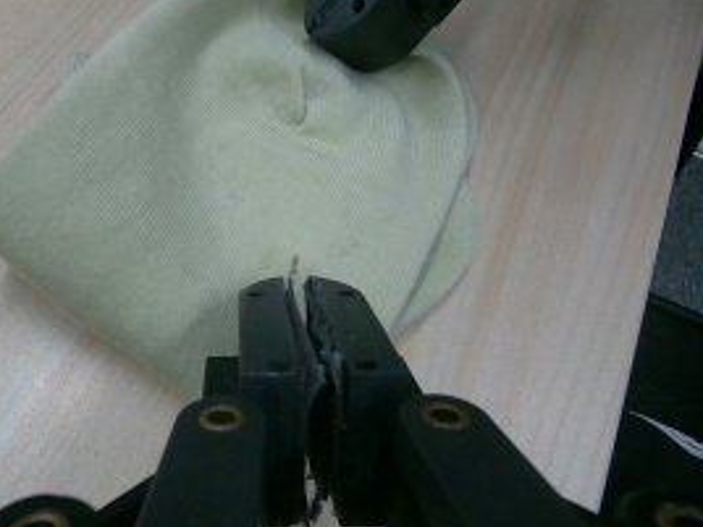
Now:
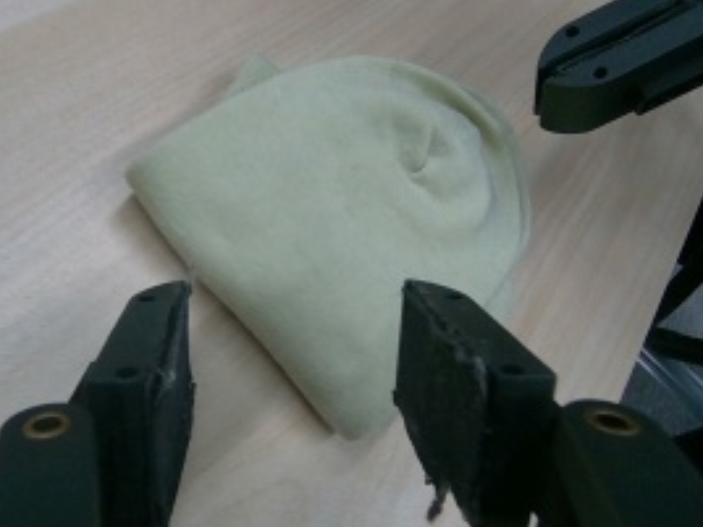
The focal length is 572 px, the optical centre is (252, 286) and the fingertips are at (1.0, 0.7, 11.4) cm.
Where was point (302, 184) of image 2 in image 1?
[171, 185]
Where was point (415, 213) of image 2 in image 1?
[314, 167]
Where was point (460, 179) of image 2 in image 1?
[353, 113]
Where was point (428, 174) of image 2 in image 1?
[314, 121]
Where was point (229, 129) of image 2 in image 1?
[56, 151]
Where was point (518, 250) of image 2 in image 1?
[465, 157]
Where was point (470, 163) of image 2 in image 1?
[359, 91]
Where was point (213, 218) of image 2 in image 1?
[76, 259]
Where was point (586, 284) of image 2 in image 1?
[573, 160]
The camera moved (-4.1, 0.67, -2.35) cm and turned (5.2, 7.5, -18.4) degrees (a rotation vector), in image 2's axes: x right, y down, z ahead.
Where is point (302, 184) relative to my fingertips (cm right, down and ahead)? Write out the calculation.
Same point in image 1: (171, 185)
Lens distortion: small
Without the rotation = (171, 185) rotated by (-5.2, -7.5, 18.4) degrees = (124, 203)
Disparity in x = 124 − 302 = -178 px
Pixels from centre = 124 − 252 = -128 px
Depth = (focal length × move right − pixels from centre × move ahead) / disparity = (572 × (-4.1) − (-128) × (-2.35)) / (-178) = (-2345.2 − 300.8) / (-178) = -2646 / (-178) = 14.9 cm
Right of the camera = (x − centre x) × depth / focal length = (302 − 252) × 14.9 / 572 = 1.3 cm
Down from the camera = (y − centre y) × depth / focal length = (184 − 286) × 14.9 / 572 = -2.7 cm
From the fingertips = (right, down, depth) − fingertips = (1.3, -2.7, 14.9) − (1.0, 0.7, 11.4) = (0.3, -3.4, 3.5) cm
Between the fingers? no
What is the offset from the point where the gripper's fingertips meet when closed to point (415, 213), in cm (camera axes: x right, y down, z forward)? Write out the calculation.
Same point in image 1: (314, 167)
Lens distortion: small
Without the rotation = (314, 167) rotated by (-5.2, -7.5, 18.4) degrees = (265, 234)
Disparity in x = 265 − 415 = -150 px
Pixels from centre = 265 − 252 = 13 px
Depth = (focal length × move right − pixels from centre × move ahead) / disparity = (572 × (-4.1) − 13 × (-2.35)) / (-150) = (-2345.2 − (-30.55)) / (-150) = -2314.65 / (-150) = 15.4 cm
Right of the camera = (x − centre x) × depth / focal length = (415 − 252) × 15.4 / 572 = 4.4 cm
Down from the camera = (y − centre y) × depth / focal length = (213 − 286) × 15.4 / 572 = -2.0 cm
From the fingertips = (right, down, depth) − fingertips = (4.4, -2.0, 15.4) − (1.0, 0.7, 11.4) = (3.4, -2.7, 4.0) cm
Between the fingers? no
